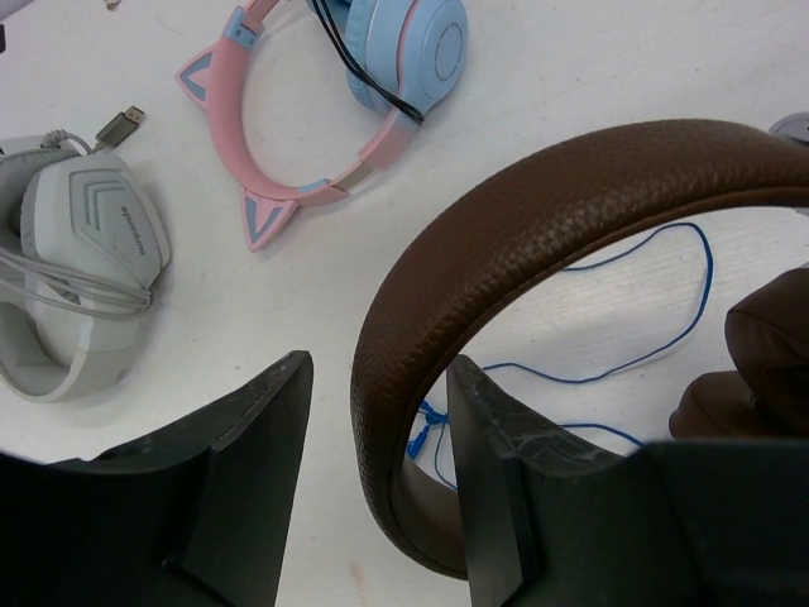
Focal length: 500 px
**Question:** With two side-by-side cameras at this spot, which would have the smaller pixel offset between views: the headphones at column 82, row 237 or the dark brown grained headband?
Options: the dark brown grained headband | the headphones
**Answer:** the headphones

**Question:** If the box drawn around the headphones is expanded until it covers the dark brown grained headband too, which vertical edge of the box stays where it was, the left or right one?
Options: right | left
**Answer:** left

**Question:** Someone meant to say 'the right one' of the headphones and the dark brown grained headband, as the camera sees them, but said 'the left one' by mistake. Which did they intend, the headphones or the dark brown grained headband?
Options: the dark brown grained headband | the headphones
**Answer:** the dark brown grained headband

**Question:** If the rule is 'grab the headphones unless it is farther from the camera than the dark brown grained headband', should the headphones be grabbed?
Options: no | yes
**Answer:** no

